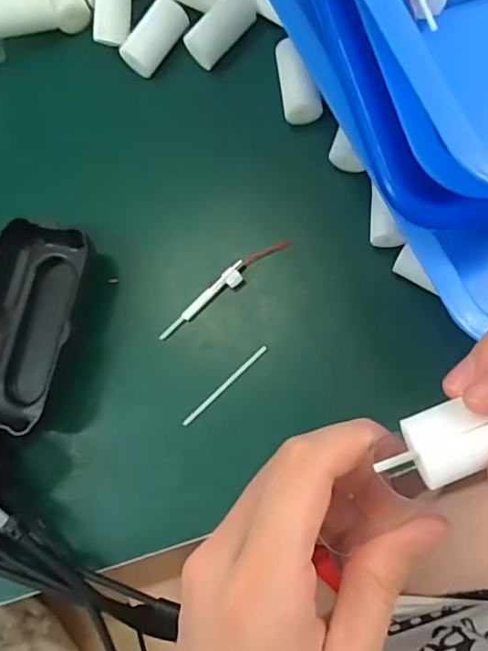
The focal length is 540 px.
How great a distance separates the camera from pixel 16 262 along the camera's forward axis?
318 mm

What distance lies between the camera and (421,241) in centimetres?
23.5

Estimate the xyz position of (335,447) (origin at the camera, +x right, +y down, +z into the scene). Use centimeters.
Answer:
(2.6, 3.5, 14.7)

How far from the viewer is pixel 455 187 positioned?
22.9 cm

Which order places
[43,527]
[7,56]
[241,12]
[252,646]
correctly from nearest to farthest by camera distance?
[252,646] → [43,527] → [241,12] → [7,56]

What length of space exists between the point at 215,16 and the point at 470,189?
0.610ft

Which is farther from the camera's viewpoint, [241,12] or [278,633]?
[241,12]

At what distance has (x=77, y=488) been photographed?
0.995 ft

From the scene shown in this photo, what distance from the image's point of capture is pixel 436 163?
0.755 feet

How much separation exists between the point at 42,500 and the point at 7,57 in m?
0.265

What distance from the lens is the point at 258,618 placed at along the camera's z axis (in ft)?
0.430

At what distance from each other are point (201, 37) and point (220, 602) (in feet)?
0.992

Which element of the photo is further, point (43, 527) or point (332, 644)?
point (43, 527)

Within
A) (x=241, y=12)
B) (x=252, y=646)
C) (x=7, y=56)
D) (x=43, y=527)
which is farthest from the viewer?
(x=7, y=56)

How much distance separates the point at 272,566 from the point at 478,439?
2.43 inches

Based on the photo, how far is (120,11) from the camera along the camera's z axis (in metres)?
0.335

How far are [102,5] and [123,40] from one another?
0.018 metres

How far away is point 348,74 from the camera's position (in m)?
0.248

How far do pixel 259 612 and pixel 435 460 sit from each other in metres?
0.059

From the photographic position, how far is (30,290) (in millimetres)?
323

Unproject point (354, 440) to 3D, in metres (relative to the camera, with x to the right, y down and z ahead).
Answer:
(0.032, 0.033, 0.150)

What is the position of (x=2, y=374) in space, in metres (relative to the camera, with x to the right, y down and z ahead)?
(-0.133, 0.029, 0.313)

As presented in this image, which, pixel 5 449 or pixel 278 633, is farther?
pixel 5 449
